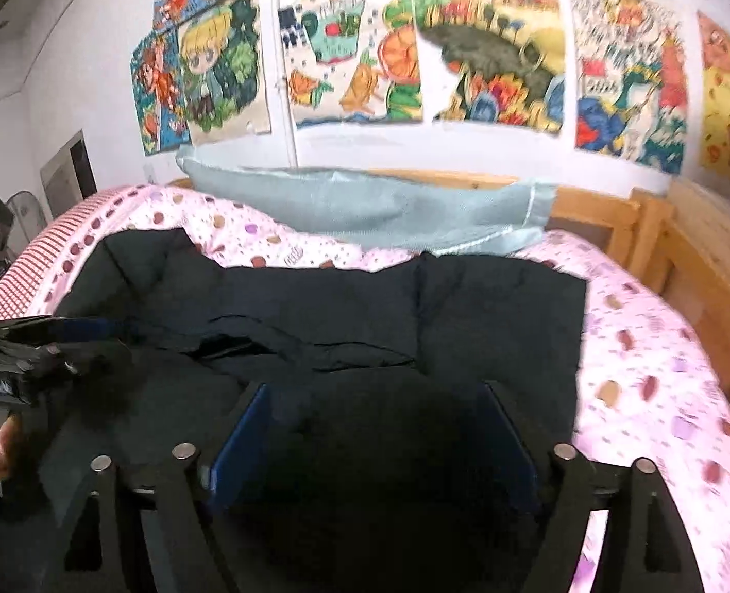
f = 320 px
(1) what is distance of the spot at pixel 586,202 to the camera
No need to be exact. Tell me briefly.
Solution: In this image, the depth of the spot at pixel 586,202 is roughly 418 mm.
(2) what is distance of the black padded coat at 348,315 to the camera
No need to be exact. Tell me briefly.
Solution: In this image, the depth of the black padded coat at 348,315 is roughly 216 mm.
(3) what is distance of the wall posters at 472,58 to the camera
No need to be exact. Tell me briefly.
Solution: In this image, the depth of the wall posters at 472,58 is roughly 401 mm.
(4) what is distance of the spot at pixel 255,318 to the camera
No need to be exact. Tell me briefly.
Solution: In this image, the depth of the spot at pixel 255,318 is roughly 215 mm.
(5) what is distance of the spot at pixel 330,555 to the camera
No need to be exact. Tell me briefly.
Solution: In this image, the depth of the spot at pixel 330,555 is roughly 97 mm.
